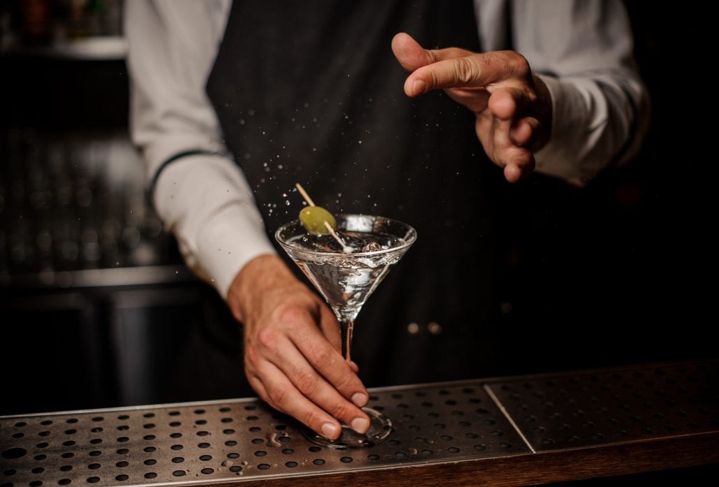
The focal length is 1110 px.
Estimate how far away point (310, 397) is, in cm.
84.8
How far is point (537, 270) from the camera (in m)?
1.086
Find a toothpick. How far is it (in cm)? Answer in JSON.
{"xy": [326, 223], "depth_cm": 81.5}
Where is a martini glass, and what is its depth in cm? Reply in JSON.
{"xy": [348, 286], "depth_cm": 81.9}
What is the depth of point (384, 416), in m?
0.873
